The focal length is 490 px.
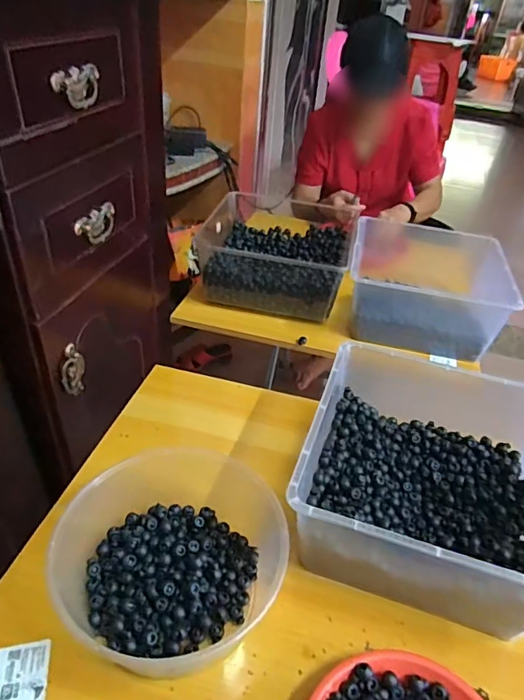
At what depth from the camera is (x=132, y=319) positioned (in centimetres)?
85.8

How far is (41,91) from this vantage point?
0.531 m

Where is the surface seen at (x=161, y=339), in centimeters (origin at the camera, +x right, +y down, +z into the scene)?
(-20.2, -2.1, 98.8)

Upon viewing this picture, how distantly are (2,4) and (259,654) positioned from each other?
66.9cm

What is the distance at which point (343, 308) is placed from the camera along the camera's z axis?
3.109ft

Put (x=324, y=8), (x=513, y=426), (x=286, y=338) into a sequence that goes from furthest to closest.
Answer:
(x=324, y=8) → (x=286, y=338) → (x=513, y=426)

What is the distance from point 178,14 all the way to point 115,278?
94.3 cm

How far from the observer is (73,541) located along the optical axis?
1.647 feet

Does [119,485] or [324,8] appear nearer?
[119,485]

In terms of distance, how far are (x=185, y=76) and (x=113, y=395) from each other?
3.394 ft

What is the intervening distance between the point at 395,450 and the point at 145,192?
0.548 meters

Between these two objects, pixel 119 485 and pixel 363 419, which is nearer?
pixel 119 485

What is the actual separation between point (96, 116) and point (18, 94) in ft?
0.434

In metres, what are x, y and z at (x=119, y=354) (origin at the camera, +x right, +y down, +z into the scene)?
(-0.246, 0.008, 0.852)

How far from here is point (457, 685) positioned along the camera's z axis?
0.464 metres

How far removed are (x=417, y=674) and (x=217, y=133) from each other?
1.454m

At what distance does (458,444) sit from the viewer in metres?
0.671

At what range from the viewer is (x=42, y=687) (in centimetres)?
46.6

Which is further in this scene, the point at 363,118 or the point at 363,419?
the point at 363,118

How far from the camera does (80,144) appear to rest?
1.997 ft

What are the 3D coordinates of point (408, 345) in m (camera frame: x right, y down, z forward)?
(0.274, -0.008, 0.913)

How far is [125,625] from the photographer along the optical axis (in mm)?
495

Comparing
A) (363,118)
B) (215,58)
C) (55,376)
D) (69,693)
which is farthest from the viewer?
(215,58)
